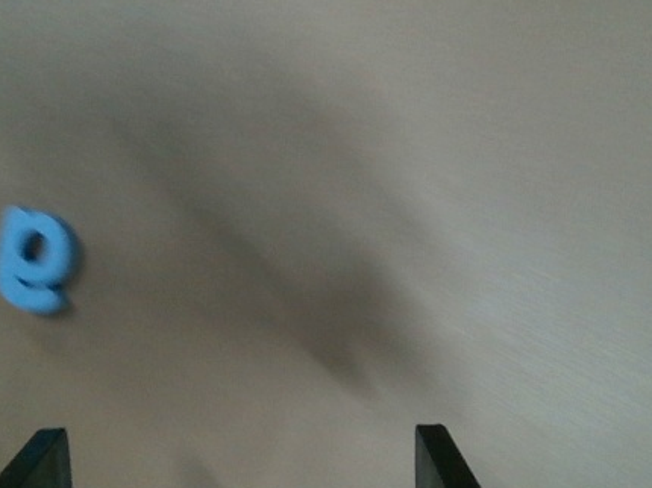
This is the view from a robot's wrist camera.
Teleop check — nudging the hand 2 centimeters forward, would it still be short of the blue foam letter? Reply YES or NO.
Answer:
YES
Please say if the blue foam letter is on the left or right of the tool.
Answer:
left
